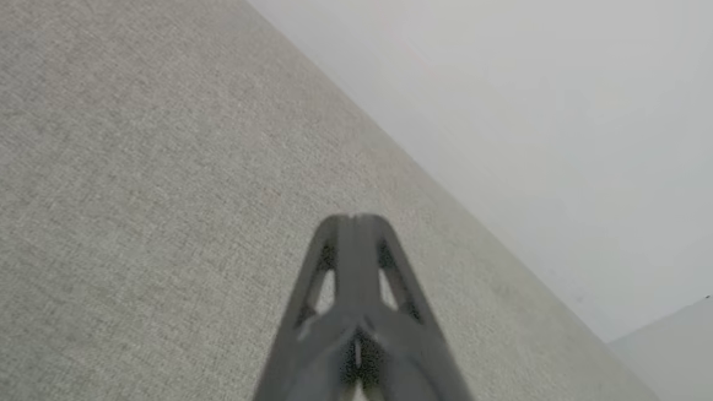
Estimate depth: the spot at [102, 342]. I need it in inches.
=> 7.8
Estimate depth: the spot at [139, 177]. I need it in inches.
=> 9.6
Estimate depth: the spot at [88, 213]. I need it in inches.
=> 8.6
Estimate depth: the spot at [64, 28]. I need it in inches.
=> 10.1
